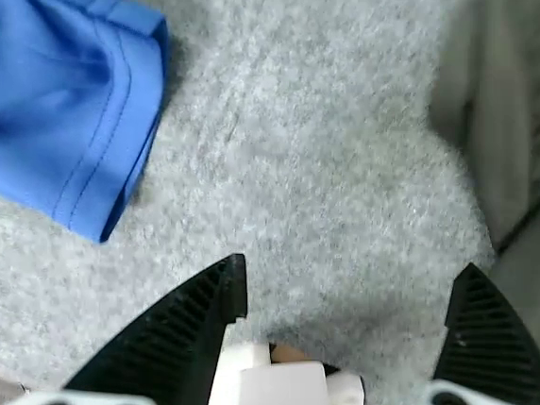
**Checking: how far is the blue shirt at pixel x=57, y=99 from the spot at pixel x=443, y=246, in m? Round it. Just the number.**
0.17

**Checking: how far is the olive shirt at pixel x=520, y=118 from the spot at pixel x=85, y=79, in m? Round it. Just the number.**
0.16

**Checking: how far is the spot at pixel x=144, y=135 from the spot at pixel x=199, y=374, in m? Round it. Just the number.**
0.09

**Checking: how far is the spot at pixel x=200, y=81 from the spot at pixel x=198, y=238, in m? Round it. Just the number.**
0.07

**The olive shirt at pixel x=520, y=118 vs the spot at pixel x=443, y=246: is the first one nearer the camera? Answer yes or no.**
yes

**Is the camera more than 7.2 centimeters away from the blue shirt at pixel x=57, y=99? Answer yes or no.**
yes

